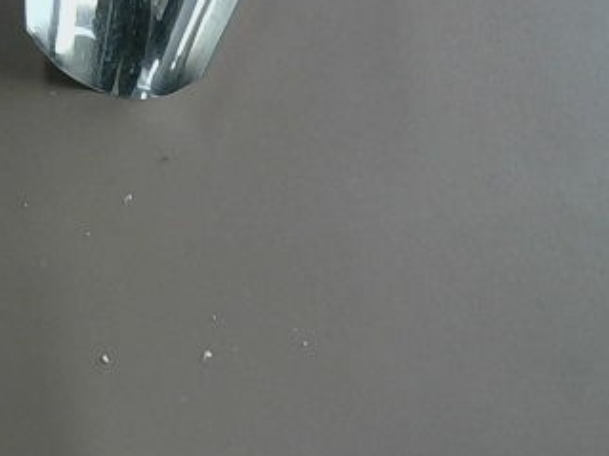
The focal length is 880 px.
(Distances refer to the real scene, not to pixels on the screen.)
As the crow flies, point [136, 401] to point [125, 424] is 0.010 meters.
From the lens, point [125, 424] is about 0.341 meters away.
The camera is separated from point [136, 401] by 0.341 meters.
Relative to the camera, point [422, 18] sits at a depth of 0.353 meters.
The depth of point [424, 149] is 0.354 meters.
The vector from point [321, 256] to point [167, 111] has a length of 0.083 meters.
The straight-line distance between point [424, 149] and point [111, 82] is 0.125 meters.
